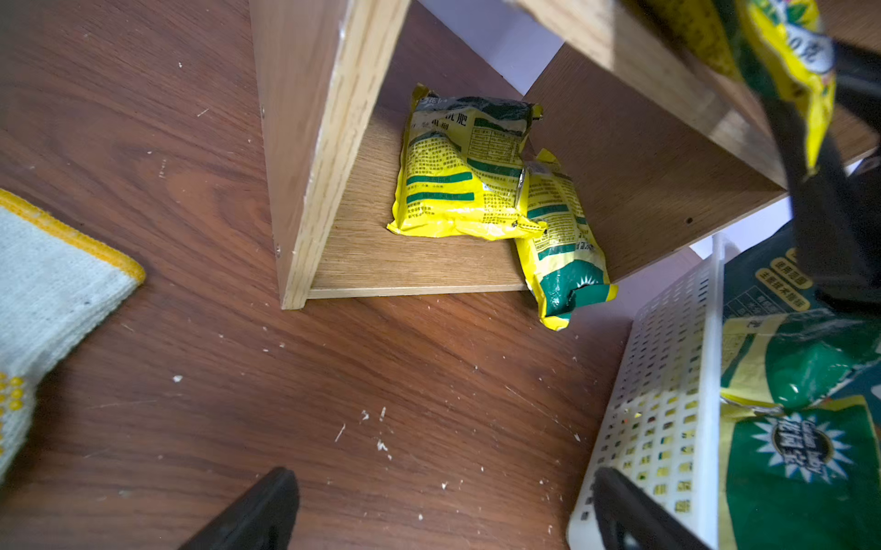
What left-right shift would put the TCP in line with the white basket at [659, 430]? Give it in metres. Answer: 0.136 metres right
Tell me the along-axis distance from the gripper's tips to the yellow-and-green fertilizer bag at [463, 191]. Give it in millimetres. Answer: roughly 157 millimetres
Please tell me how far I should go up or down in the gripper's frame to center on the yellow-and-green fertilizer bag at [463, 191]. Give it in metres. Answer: 0.048 metres up
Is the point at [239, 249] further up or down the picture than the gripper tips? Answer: up
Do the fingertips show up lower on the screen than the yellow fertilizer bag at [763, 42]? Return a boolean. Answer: true
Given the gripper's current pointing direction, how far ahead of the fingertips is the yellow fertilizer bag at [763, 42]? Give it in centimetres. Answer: roughly 3.5 centimetres
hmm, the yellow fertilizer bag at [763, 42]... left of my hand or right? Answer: right
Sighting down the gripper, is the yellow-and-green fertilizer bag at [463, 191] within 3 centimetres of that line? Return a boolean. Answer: false
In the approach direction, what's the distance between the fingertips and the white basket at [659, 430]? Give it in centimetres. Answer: roughly 7.1 centimetres
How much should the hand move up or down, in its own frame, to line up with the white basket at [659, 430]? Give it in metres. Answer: 0.072 metres down
